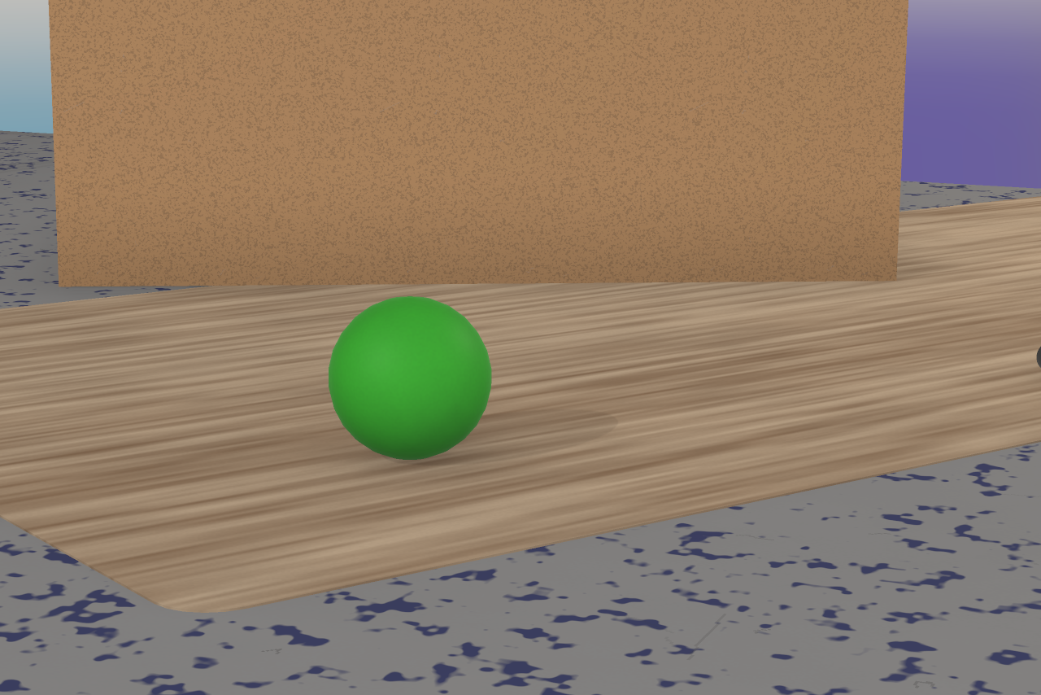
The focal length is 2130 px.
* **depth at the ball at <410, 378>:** 20 in
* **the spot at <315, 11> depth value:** 29 in
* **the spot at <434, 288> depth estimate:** 30 in
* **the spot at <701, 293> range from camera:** 29 in
